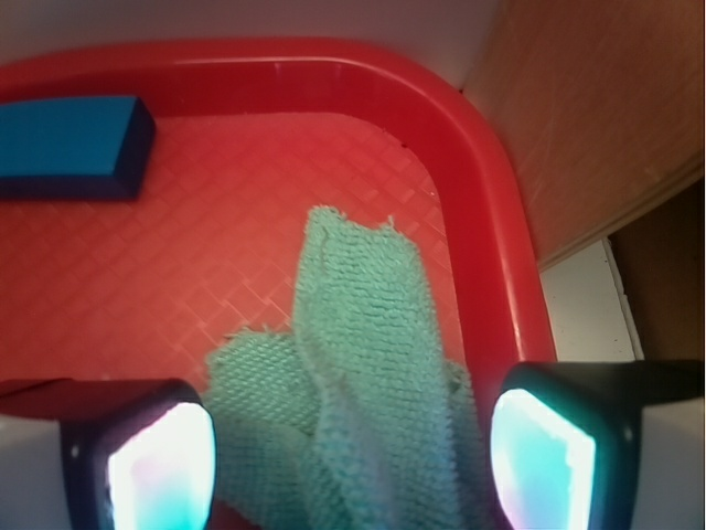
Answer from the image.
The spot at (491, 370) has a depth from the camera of 0.093 m.
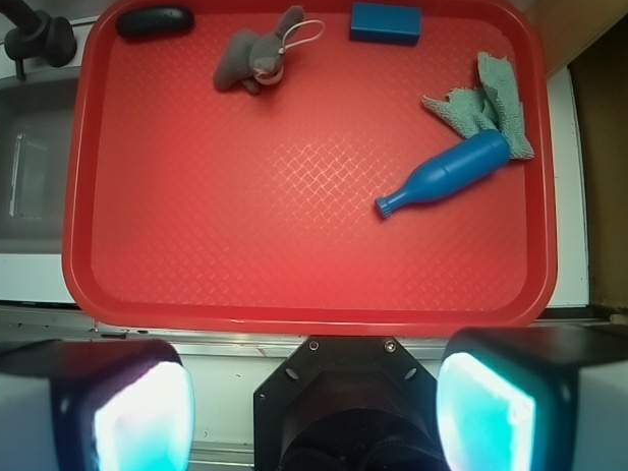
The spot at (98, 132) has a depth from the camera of 0.287 m.
